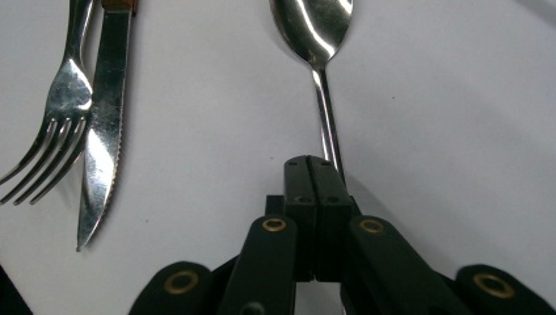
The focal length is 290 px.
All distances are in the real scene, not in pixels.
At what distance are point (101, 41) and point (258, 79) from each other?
73 mm

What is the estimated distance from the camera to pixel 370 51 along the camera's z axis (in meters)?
0.119

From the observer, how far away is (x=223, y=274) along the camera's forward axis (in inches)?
2.38

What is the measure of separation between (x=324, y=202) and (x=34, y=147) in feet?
0.392

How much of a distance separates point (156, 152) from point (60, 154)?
39mm

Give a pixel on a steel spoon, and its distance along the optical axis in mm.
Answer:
[315,25], 118 mm

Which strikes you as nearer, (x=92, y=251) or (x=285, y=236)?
(x=285, y=236)

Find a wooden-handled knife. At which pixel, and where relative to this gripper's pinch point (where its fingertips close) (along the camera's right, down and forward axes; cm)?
(104, 131), offset (-8.0, -1.7, 0.3)

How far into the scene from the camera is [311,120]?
0.112 meters

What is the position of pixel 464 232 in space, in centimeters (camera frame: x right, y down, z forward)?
(6.4, 2.6, 9.7)

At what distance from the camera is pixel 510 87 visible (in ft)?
0.360

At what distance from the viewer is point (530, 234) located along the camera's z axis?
96mm

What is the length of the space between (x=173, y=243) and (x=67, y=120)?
0.226 ft

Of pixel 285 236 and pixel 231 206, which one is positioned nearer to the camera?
pixel 285 236

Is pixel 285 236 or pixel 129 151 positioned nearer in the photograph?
pixel 285 236

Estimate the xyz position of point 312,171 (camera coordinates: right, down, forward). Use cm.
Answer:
(1.1, 0.4, 8.6)

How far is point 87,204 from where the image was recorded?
0.357 ft

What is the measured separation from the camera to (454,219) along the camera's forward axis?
9.9 cm

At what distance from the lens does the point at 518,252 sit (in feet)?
0.310
